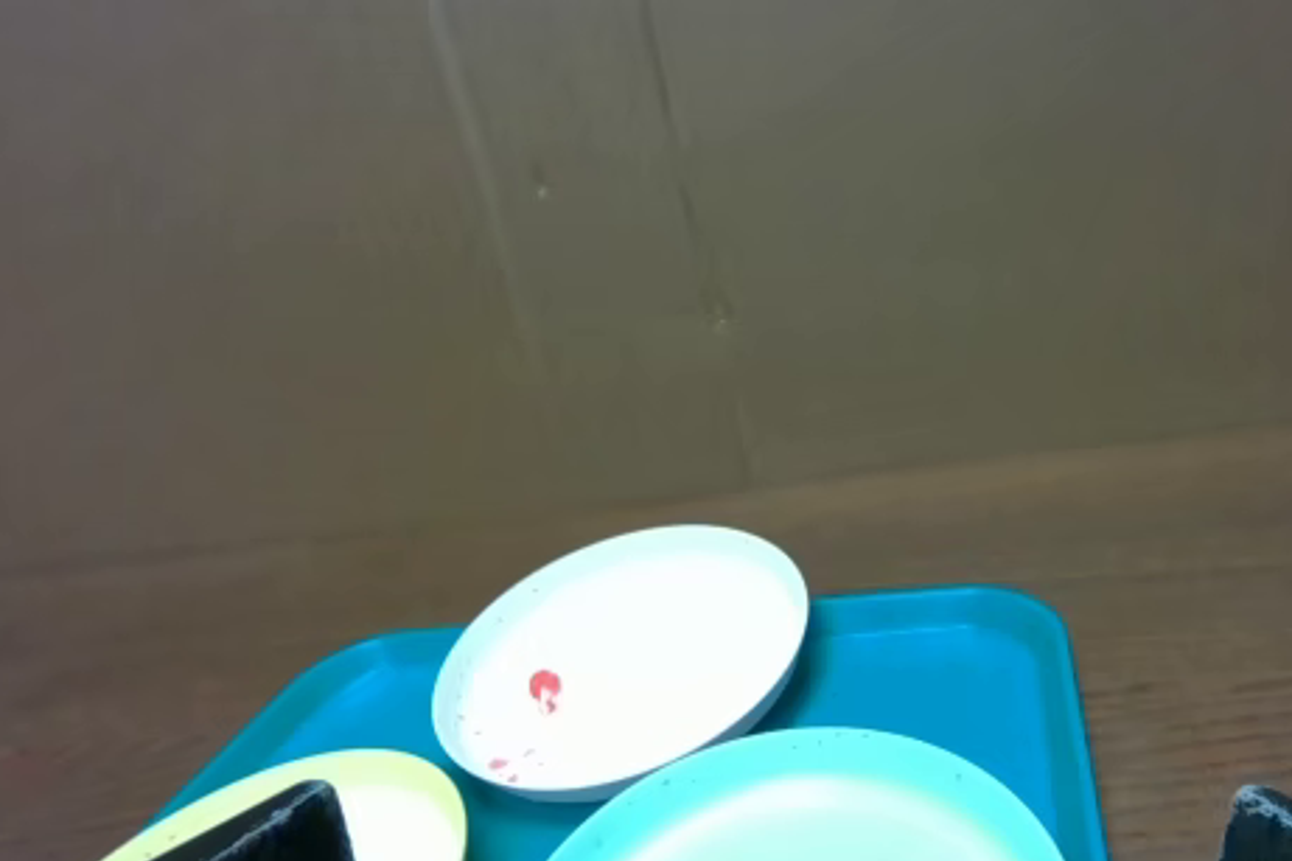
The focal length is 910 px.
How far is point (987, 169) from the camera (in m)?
0.548
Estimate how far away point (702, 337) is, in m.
0.628
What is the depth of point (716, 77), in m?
0.556
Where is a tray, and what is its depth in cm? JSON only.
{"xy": [934, 663], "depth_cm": 42.3}
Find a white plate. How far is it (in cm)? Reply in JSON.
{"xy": [623, 663], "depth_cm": 46.8}
